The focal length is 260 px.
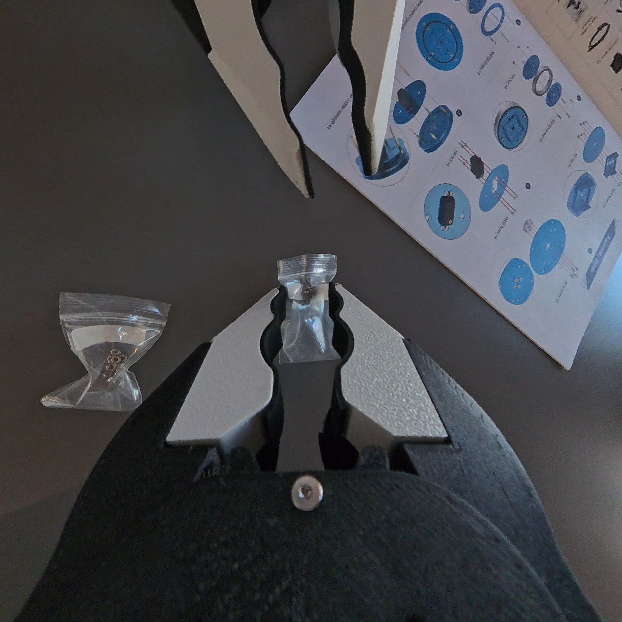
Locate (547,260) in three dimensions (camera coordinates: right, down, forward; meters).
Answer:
(0.192, -0.041, 0.212)

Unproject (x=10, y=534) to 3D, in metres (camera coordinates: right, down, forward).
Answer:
(-0.139, 0.104, 0.121)

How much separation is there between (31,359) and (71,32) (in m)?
0.163

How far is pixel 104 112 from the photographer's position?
0.440 feet

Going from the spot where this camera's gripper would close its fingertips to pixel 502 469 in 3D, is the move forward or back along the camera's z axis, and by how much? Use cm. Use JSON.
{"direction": "back", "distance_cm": 9.6}

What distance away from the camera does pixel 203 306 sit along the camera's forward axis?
0.476 feet

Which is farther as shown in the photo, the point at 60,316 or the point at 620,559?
the point at 620,559

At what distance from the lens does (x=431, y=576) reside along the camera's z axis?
4.1 centimetres

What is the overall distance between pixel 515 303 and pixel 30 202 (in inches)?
12.12

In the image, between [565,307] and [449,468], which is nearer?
[449,468]

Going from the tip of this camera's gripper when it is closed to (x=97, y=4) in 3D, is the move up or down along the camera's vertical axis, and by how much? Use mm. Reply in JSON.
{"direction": "up", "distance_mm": 144}

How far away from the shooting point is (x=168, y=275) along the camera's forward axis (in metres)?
0.141

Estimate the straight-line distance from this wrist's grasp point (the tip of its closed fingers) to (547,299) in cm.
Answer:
20.2

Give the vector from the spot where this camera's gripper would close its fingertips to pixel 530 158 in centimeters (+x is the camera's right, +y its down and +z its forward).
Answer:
(17.7, -10.8, 5.5)

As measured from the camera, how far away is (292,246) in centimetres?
15.9

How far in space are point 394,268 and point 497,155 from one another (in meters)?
0.127

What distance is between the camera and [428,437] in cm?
6.4

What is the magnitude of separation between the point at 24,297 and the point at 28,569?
128 mm

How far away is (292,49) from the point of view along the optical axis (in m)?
0.160

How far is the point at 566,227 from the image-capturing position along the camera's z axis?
0.218 meters

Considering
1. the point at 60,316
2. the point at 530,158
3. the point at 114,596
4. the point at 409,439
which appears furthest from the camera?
the point at 530,158

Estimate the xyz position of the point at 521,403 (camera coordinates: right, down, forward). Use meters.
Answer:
(0.163, 0.072, 0.203)

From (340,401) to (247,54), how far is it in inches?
4.94

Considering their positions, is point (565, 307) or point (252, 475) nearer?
point (252, 475)

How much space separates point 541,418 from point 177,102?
0.332 m

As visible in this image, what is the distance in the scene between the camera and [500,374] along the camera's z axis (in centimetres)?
19.8

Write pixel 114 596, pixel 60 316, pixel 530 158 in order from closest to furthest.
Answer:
pixel 114 596 < pixel 60 316 < pixel 530 158
